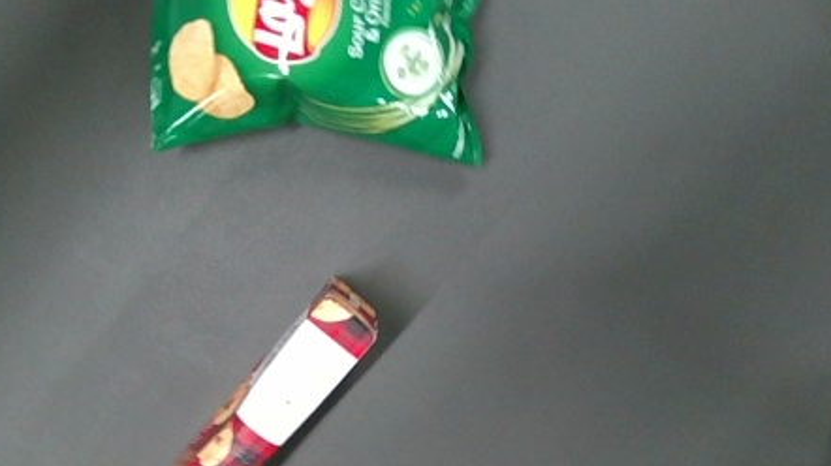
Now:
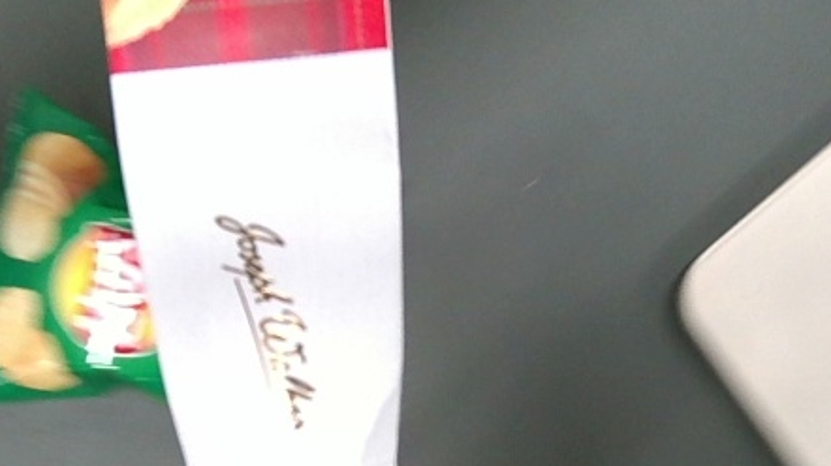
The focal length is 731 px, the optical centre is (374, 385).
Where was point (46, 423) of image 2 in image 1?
[229, 166]
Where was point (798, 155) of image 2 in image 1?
out of view
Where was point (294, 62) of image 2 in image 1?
out of view
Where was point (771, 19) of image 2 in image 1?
out of view
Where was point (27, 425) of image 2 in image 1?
[213, 170]
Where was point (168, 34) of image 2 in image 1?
out of view
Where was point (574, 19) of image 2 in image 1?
out of view
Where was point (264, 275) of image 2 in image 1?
out of view
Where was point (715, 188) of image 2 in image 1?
out of view
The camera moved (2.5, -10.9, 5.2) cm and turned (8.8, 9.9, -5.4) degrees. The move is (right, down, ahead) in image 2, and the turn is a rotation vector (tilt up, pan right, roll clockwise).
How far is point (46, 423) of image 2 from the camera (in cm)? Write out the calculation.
Same point in image 1: (229, 166)
Lens distortion: small
Corrected for the turn = (229, 166) rotated by (-8.8, -9.9, 5.4) degrees = (116, 258)
Disparity in y = 258 - 423 = -165 px
Pixels from centre = 258 - 385 = -127 px
Depth = (focal length × move down - pixels from centre × move ahead) / disparity = (731 × (-10.9) - (-127) × 5.2) / (-165) = (-7967.9 - (-660.4)) / (-165) = -7307.5 / (-165) = 44.3 cm
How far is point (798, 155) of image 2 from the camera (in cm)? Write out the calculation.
Same point in image 1: out of view, so can't triangulate
Depth ≈ 47.1 cm
